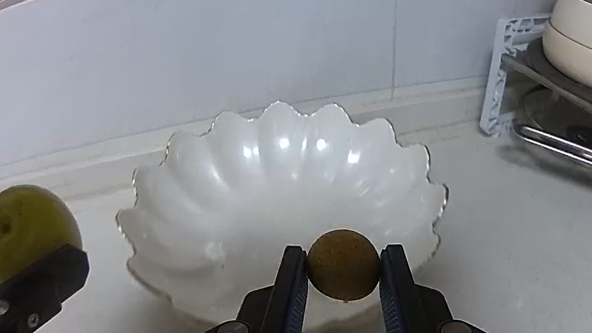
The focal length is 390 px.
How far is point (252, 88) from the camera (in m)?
0.440
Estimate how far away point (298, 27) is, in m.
0.417
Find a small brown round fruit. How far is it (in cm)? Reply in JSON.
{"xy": [342, 265], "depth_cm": 11.2}
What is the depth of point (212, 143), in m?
0.414
